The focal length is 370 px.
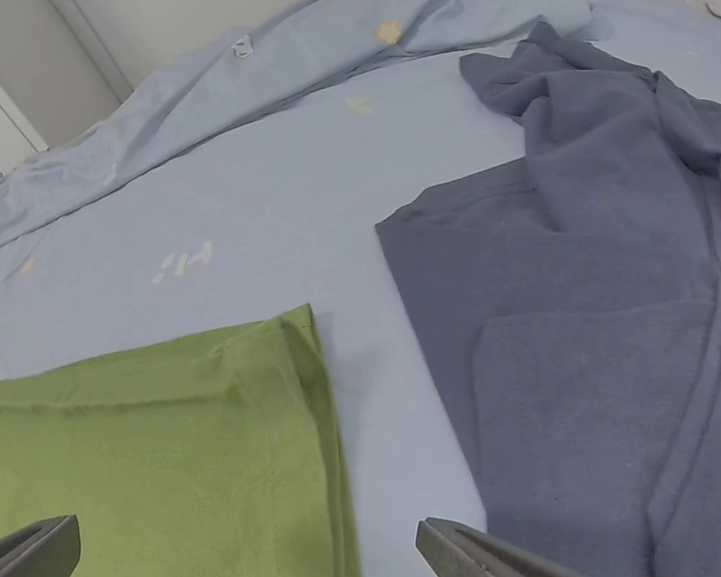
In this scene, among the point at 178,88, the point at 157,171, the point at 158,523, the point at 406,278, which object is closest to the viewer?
the point at 158,523

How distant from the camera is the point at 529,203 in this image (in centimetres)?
19.9

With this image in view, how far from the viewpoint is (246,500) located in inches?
4.75

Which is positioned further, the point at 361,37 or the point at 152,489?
the point at 361,37

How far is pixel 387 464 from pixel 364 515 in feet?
0.068

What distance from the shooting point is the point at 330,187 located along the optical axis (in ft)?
0.882

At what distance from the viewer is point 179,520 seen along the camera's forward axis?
11.6 cm

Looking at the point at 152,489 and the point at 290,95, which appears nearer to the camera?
the point at 152,489

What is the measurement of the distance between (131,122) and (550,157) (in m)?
0.506

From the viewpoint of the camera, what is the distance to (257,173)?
0.318 meters

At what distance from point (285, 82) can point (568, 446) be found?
17.40 inches

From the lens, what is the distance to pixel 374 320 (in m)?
0.180

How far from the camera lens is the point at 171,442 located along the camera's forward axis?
0.453 feet

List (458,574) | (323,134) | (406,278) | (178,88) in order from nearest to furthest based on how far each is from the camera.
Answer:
(458,574) < (406,278) < (323,134) < (178,88)

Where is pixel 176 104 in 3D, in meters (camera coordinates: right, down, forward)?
(-0.230, -0.258, 0.442)

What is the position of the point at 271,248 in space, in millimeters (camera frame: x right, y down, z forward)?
(-56, -26, 236)

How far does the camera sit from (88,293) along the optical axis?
0.264 metres

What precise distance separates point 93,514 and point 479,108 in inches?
14.74

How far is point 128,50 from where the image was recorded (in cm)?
114.3

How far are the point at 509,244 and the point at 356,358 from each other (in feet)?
0.297

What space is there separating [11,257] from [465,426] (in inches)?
24.87

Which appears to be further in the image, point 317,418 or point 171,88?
point 171,88

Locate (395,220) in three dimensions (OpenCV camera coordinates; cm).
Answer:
(2.1, -3.9, 22.0)
